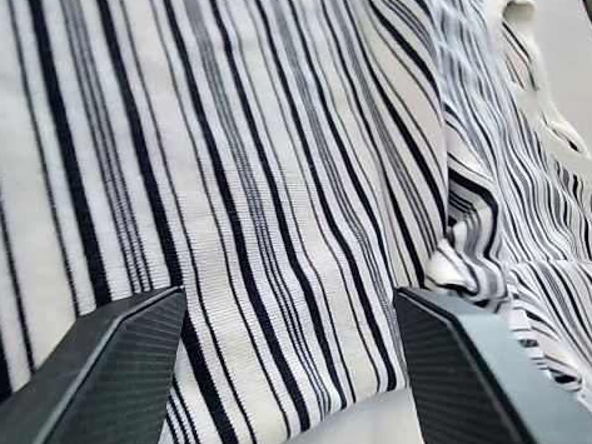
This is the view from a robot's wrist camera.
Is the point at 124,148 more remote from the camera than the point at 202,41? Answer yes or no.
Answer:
No.
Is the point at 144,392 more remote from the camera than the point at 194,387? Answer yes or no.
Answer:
No.
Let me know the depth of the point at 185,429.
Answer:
88 millimetres.
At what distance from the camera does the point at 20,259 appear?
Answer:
85 millimetres.
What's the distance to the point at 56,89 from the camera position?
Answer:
102 millimetres.
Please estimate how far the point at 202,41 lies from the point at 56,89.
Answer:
49 millimetres.
